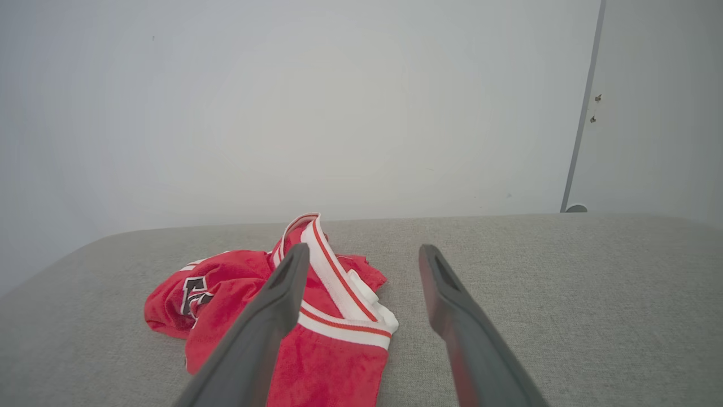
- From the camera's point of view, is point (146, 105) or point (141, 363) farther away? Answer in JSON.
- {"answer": "point (146, 105)"}
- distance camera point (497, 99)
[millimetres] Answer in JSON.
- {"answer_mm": 483}
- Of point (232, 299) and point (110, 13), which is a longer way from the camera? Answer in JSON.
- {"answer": "point (110, 13)"}
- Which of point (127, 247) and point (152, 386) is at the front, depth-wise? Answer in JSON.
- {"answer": "point (152, 386)"}
